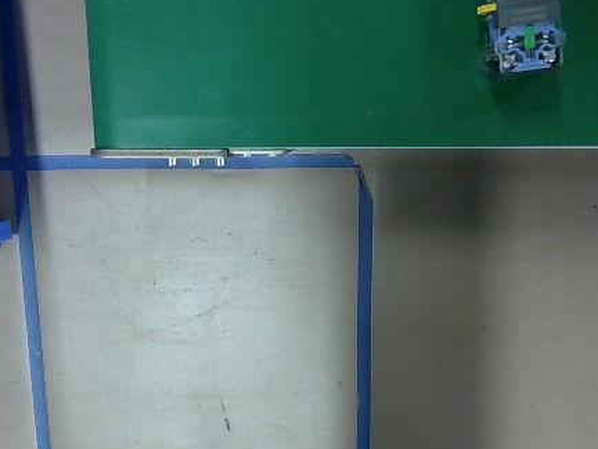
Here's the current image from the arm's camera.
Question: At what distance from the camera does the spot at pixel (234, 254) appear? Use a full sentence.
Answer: The spot at pixel (234, 254) appears at a camera distance of 45.6 centimetres.

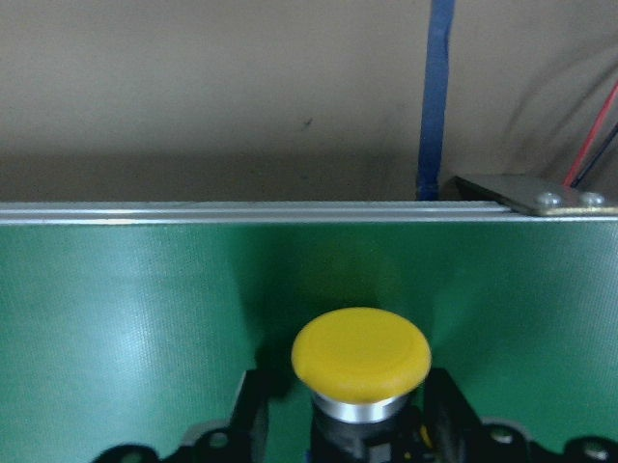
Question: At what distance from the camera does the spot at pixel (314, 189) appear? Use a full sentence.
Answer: The spot at pixel (314, 189) appears at a camera distance of 20.6 centimetres.

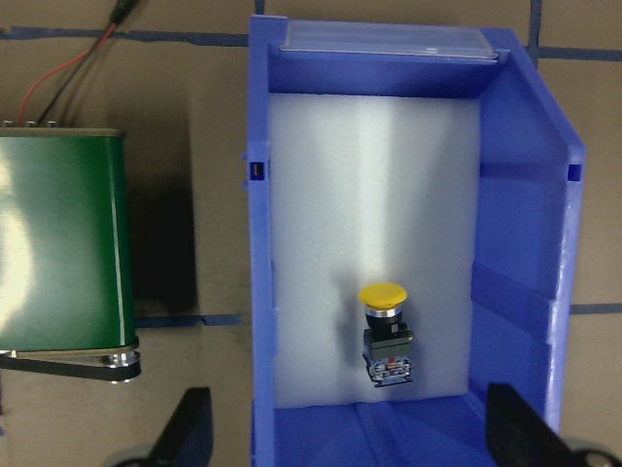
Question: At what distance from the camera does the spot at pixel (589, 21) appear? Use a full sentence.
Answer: The spot at pixel (589, 21) appears at a camera distance of 40.0 centimetres.

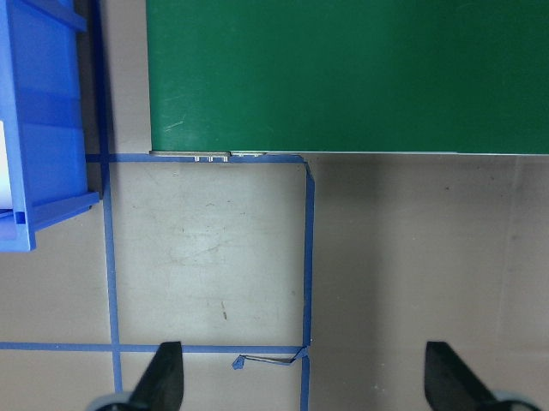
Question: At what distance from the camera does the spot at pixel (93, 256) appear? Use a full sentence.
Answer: The spot at pixel (93, 256) appears at a camera distance of 48.1 centimetres.

